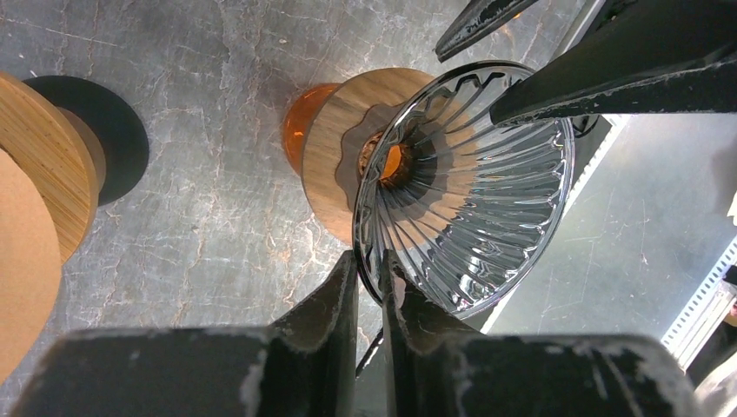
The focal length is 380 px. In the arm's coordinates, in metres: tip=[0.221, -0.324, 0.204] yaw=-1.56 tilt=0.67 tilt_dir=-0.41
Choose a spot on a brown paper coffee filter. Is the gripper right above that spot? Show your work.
Brown paper coffee filter: pixel (29, 242)
Spot straight below the gripper: (340, 221)
Error right in the image ≈ -0.099 m
Error up in the image ≈ 0.023 m, ignoring height (the point only appears below the landing spot because of the viewpoint)
Image right, in the arm's axes = (cos(yaw), sin(yaw)) = (cos(-1.56), sin(-1.56)) = (0.011, -1.000)
Image up, in the arm's axes = (-sin(yaw), cos(yaw)) = (1.000, 0.011)
Move = error right × image right + error up × image up = -0.099 × (0.011, -1.000) + 0.023 × (1.000, 0.011) = (0.022, 0.099) m
Target = tip + move = (0.221, -0.324) + (0.022, 0.099) = (0.243, -0.225) m
Length of the move = √(0.022² + 0.099²) = 0.101 m
Lined up (within 0.02 m)? 0.101 ≥ 0.02, so no
